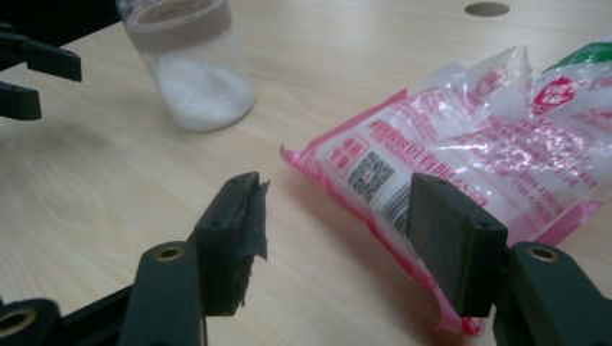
more distant of pixel (127, 153) / pixel (403, 202): Pixel (127, 153)
camera range to pixel (579, 33): 31.7 centimetres
pixel (572, 198) depth (from camera): 12.4 centimetres
shallower of pixel (596, 64) and pixel (250, 25): Pixel (596, 64)
pixel (155, 225) camera depth: 21.1 centimetres
Distance (pixel (572, 198), pixel (403, 202)): 6.5 centimetres
estimated 3D distance, pixel (596, 64) to pixel (579, 33): 19.2 centimetres
